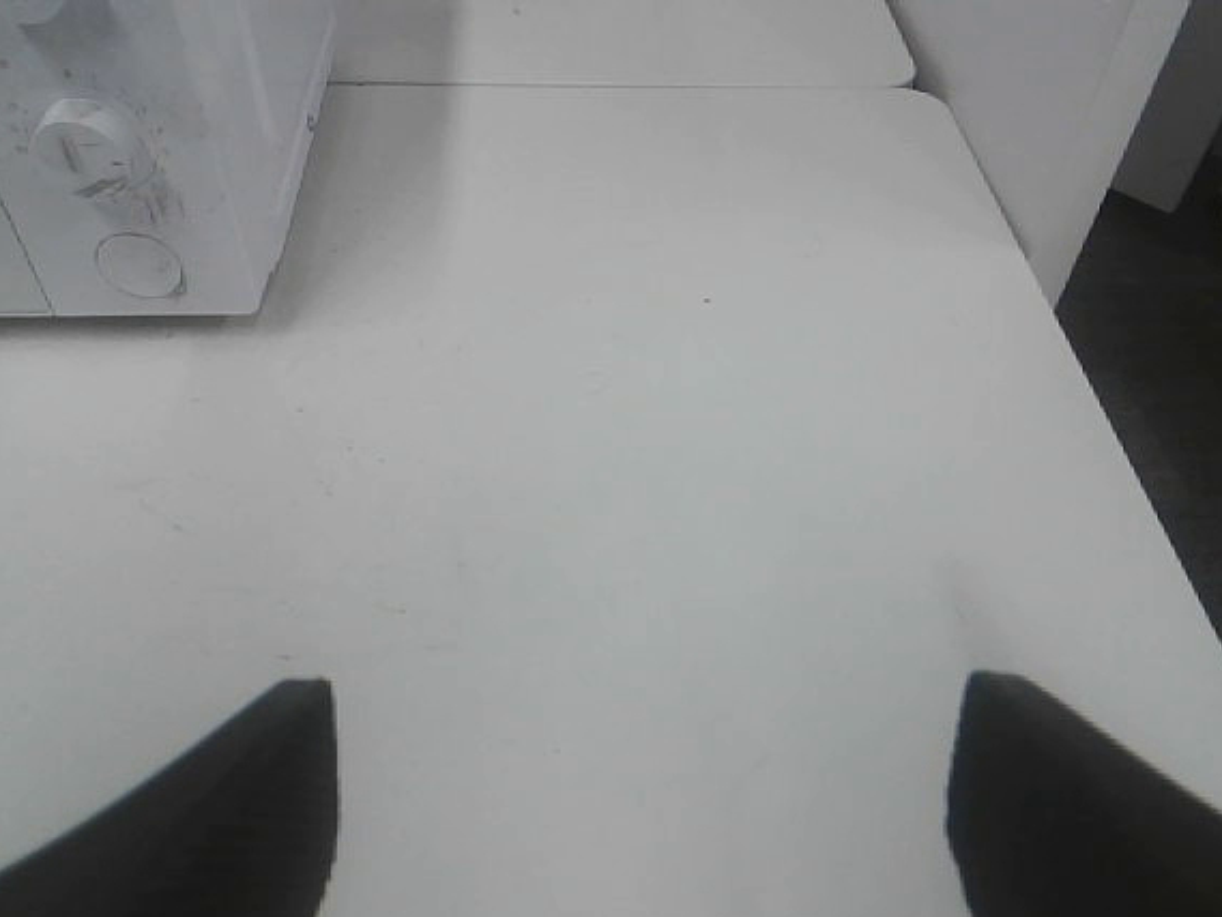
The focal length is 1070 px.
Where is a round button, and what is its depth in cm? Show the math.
Pixel: (138, 263)
Edges: (99, 266), (181, 266)
Size in the image = 181 - 99 = 82 px
Actual size ≈ 3.5 cm
Depth = focal length · actual size / size in the image = 1070 · 3.5 / 82 = 45.7 cm
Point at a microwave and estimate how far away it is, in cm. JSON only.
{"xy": [138, 129], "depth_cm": 43.5}
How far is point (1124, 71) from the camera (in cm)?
53.5
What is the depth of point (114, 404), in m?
0.491
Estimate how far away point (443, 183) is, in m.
0.619
